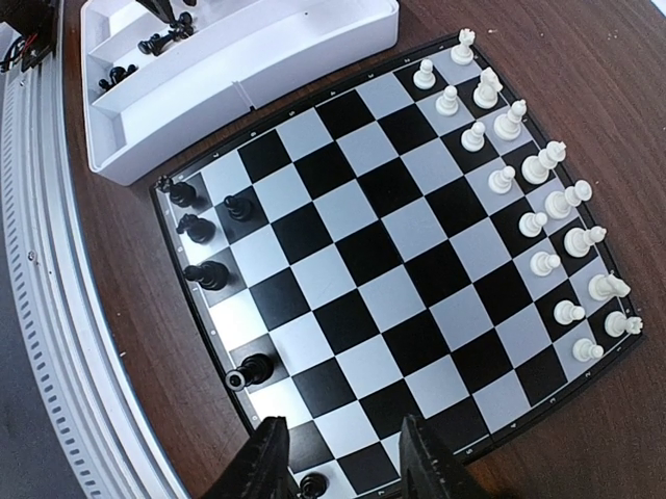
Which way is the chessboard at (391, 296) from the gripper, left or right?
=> right
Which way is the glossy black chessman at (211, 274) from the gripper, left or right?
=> left
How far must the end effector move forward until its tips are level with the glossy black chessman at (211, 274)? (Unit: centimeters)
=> around 12.6 centimeters
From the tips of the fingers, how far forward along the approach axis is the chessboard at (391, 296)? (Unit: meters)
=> around 0.120 meters
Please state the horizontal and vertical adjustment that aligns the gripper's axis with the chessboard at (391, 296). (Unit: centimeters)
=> right 3.1 centimeters / down 2.6 centimeters
